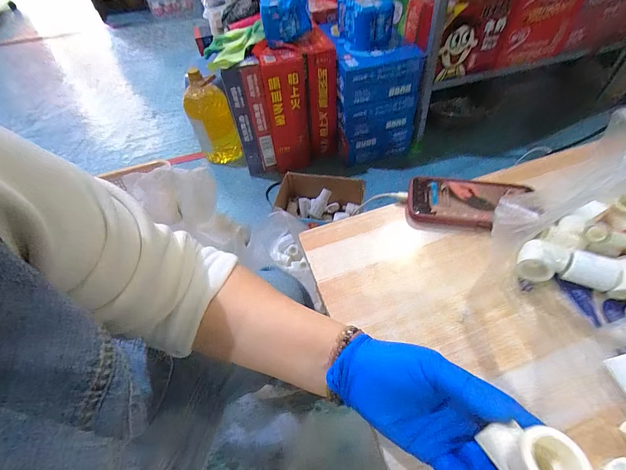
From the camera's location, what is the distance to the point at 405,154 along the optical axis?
1246 millimetres

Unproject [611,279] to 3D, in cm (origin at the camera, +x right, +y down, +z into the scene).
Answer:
(30.6, 4.6, 31.2)

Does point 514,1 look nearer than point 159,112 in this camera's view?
Yes

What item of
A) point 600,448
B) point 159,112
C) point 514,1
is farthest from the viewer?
point 159,112

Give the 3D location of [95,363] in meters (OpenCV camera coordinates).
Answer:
(-0.133, 0.078, 0.185)

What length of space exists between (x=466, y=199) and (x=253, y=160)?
945 mm

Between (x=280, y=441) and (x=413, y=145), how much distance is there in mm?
1083

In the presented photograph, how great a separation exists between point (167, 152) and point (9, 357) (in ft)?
4.910

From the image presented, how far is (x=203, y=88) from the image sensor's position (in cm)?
110.3

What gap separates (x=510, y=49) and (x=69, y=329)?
1.301 m

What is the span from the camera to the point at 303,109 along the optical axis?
103.6 cm

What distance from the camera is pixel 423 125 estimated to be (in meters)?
1.154

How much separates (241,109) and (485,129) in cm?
90.1

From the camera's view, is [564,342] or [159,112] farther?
[159,112]

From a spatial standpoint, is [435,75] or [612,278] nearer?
[612,278]

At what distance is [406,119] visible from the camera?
1.118 m

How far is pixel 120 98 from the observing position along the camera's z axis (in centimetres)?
190.5

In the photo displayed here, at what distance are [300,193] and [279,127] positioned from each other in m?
0.261

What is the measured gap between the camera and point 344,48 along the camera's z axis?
1044 millimetres

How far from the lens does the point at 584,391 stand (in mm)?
277

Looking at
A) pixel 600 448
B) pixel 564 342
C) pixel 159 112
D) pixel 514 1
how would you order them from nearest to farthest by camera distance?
pixel 600 448 → pixel 564 342 → pixel 514 1 → pixel 159 112

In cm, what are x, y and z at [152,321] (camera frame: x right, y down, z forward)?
(-14.4, 7.8, 27.2)

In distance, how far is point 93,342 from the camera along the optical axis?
185 mm
